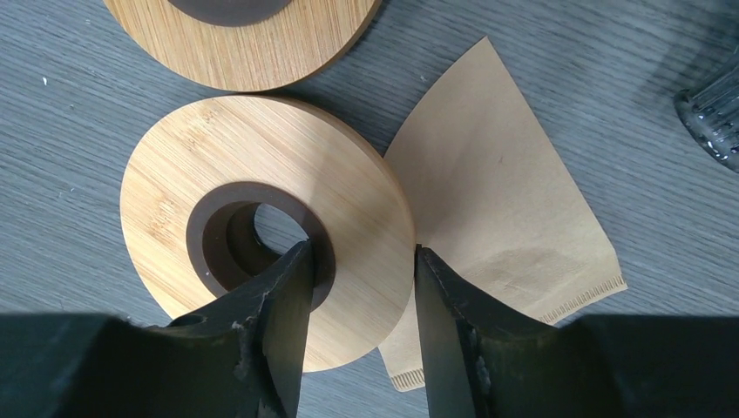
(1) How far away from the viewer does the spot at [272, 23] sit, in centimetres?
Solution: 11.4 cm, roughly.
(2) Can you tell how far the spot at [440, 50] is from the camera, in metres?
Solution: Approximately 0.131 m.
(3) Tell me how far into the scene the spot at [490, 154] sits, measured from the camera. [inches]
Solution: Roughly 5.5 in.
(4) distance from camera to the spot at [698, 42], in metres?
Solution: Depth: 0.118 m.
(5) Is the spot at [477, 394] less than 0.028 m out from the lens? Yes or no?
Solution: no
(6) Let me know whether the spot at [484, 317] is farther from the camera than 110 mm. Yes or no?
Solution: no
